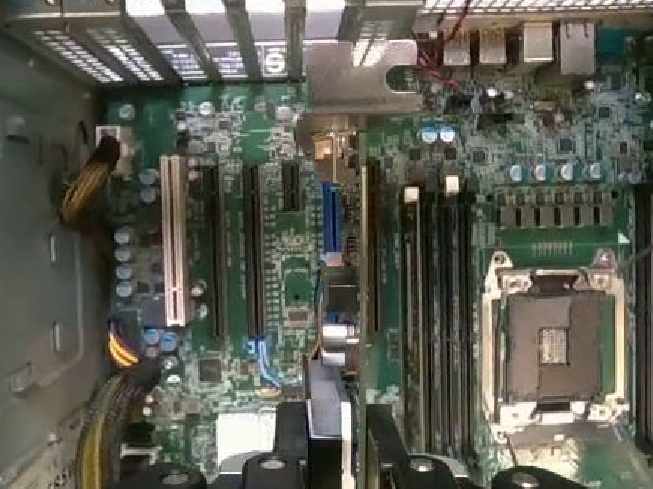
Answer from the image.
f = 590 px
Of the point at (389, 315) and the point at (290, 38), the one sitting further away is the point at (389, 315).
Of the two, the point at (632, 11) and the point at (26, 308), the farther is the point at (632, 11).
The motherboard at (260, 324) is at a depth of 30.1 cm.
